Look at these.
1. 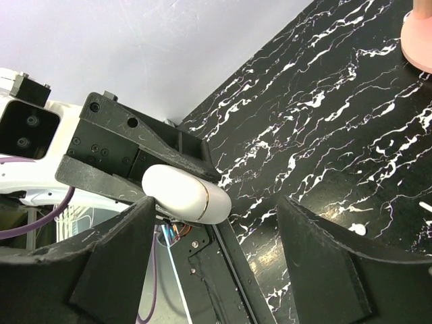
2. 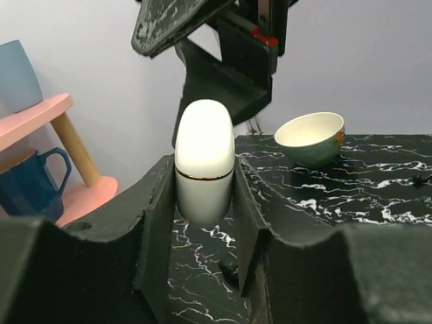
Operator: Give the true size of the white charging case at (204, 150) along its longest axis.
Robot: 50 millimetres
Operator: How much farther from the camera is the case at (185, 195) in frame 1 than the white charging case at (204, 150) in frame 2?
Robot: 22 millimetres
